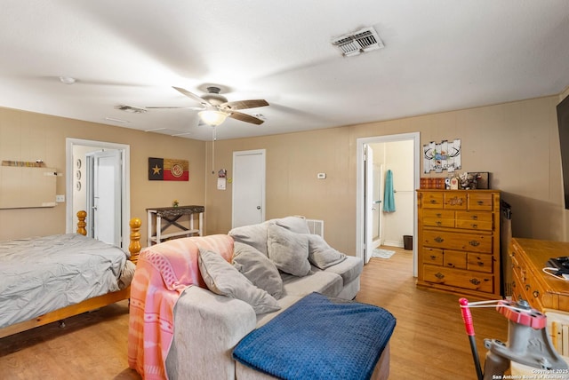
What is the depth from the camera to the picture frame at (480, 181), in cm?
356.8
